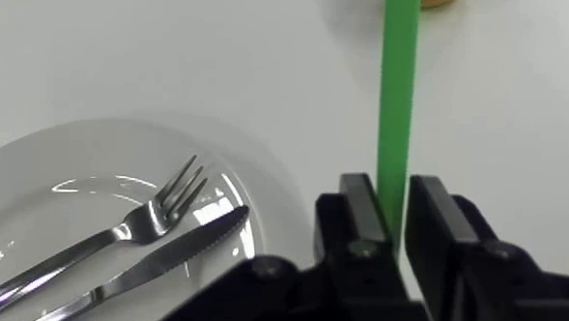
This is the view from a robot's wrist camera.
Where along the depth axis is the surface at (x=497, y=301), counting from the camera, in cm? 11.0 centimeters, roughly.
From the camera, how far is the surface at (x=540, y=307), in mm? Its depth is about 103 millimeters.
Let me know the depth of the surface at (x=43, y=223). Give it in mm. That's 396 millimeters.
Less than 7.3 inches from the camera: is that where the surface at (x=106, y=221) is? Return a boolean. false
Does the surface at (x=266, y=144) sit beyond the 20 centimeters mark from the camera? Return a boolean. true
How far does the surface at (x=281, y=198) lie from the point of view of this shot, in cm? About 37.9 centimeters from the camera.
